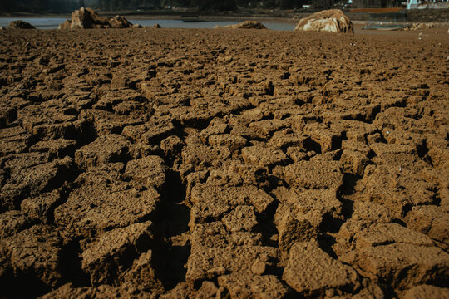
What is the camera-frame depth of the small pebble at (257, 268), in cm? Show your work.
Edge pixels: (251, 268), (266, 268)
Actual size parallel to the image plane ≈ 5.7 cm
Size in pixels = 266 - 251 = 15 px
Focal length ≈ 310 px
Depth = focal length × actual size / size in pixels = 310 × 5.7 / 15 = 117.8 cm
